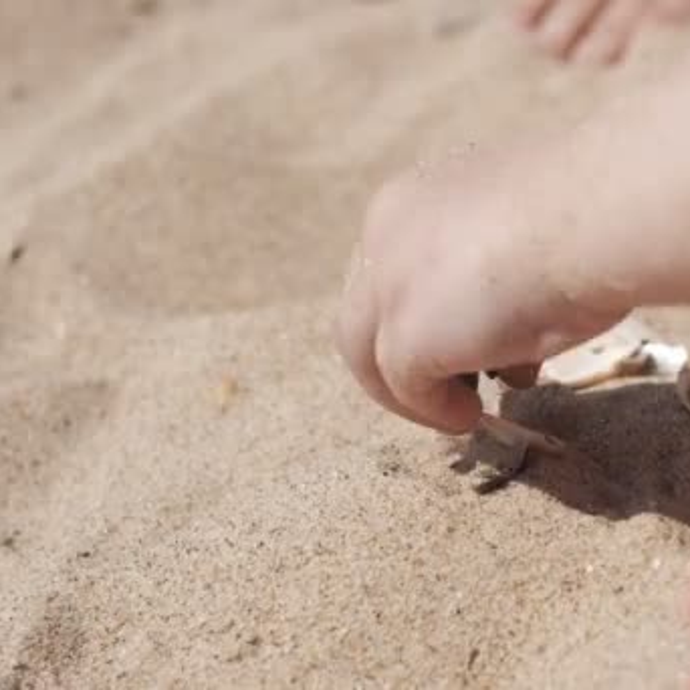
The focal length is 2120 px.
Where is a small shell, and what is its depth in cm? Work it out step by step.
Position in the image: (521, 436)
Opposite edges: (483, 422), (565, 450)
Span in pixels = sqrt((565 - 483)**2 + (450 - 422)**2) = 87 px
Real span ~ 2.0 cm
Distance = focal length * real span / span in pixels = 2120 * 2.0 / 87 = 48.7 cm
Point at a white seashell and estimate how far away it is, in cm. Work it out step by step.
Position in the image: (598, 356)
Opposite edges: (543, 380), (650, 329)
Span in pixels = sqrt((650 - 543)**2 + (380 - 329)**2) = 119 px
Real span ~ 3.0 cm
Distance = focal length * real span / span in pixels = 2120 * 3.0 / 119 = 53.4 cm
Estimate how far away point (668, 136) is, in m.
0.413
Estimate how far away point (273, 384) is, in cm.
56.8
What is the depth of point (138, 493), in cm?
52.2
